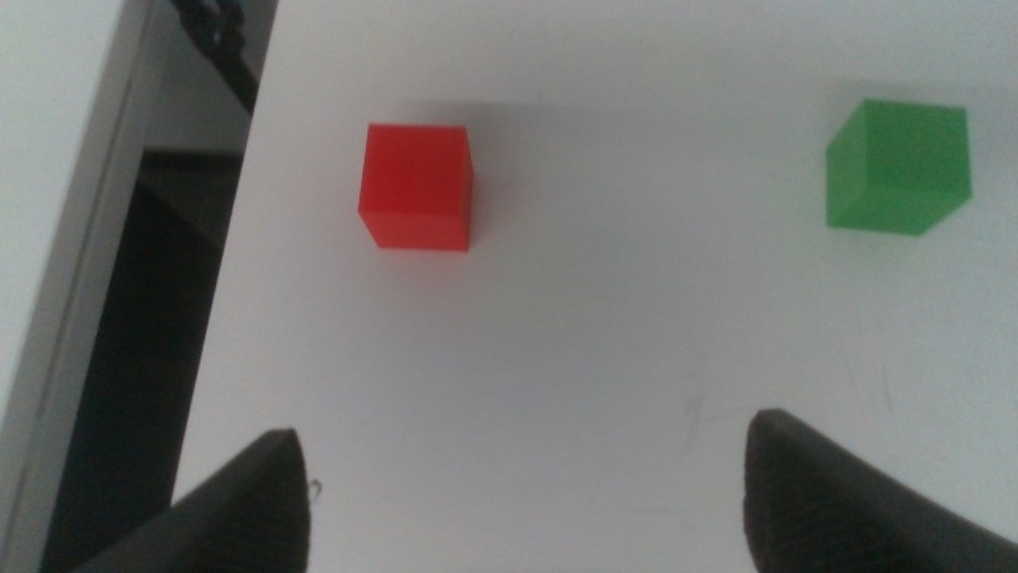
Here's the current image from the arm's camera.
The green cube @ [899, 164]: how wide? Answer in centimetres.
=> For the green cube @ [899, 164], the width is 6.9 centimetres.
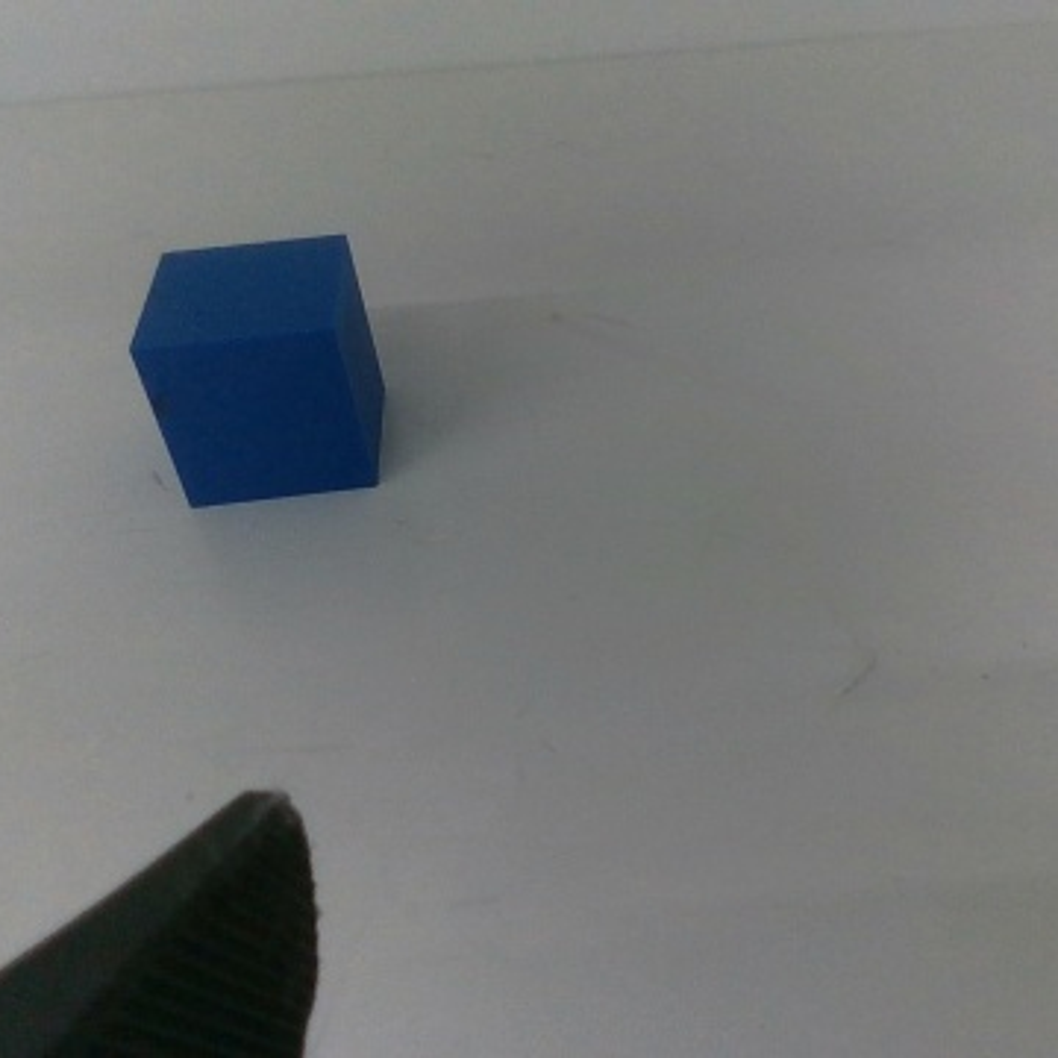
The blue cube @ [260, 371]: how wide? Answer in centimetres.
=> For the blue cube @ [260, 371], the width is 6.4 centimetres.
